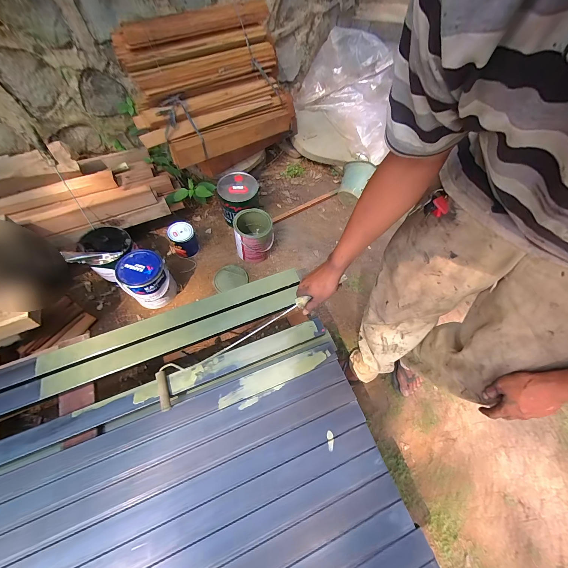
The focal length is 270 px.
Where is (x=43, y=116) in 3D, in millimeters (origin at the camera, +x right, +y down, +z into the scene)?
(-1021, -716, 1155)

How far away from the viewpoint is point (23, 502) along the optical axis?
632 millimetres

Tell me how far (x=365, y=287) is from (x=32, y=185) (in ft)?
4.917

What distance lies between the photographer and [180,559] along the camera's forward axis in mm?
585

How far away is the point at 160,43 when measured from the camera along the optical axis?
102.5 cm

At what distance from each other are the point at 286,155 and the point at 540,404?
155.6 cm

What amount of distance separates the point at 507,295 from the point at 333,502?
59.7cm

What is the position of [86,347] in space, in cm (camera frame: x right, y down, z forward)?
(-56.6, 18.1, 78.2)

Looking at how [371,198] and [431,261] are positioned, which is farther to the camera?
[431,261]

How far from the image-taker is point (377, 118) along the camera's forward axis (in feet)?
4.843

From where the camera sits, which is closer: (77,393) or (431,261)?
(431,261)

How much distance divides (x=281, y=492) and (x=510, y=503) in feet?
2.690

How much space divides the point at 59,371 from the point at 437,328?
1064 millimetres

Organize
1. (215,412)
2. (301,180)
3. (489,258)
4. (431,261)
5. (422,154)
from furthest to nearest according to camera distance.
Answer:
(301,180) > (215,412) > (431,261) > (489,258) > (422,154)

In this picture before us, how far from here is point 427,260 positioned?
53.5cm

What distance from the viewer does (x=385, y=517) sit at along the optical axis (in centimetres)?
61.9

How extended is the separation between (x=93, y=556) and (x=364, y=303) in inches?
42.82

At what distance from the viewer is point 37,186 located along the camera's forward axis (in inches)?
43.75

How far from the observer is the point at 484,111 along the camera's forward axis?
8.79 inches

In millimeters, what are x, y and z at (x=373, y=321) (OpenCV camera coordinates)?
(256, 106, 749)

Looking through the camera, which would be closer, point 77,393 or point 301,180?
point 77,393

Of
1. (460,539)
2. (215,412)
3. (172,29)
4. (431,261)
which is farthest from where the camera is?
(172,29)

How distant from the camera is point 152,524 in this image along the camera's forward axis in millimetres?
612
